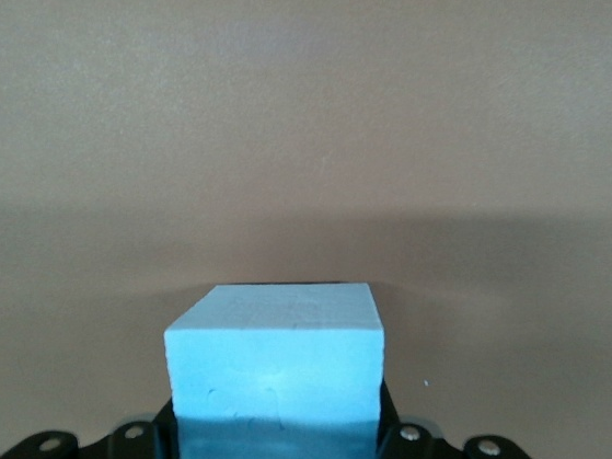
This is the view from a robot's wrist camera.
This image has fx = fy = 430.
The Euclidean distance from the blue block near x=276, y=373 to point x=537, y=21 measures 6.3 in.
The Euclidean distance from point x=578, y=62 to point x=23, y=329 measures 10.0 in.
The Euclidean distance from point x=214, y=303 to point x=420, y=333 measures 3.5 in.
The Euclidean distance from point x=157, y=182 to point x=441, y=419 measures 6.3 in.
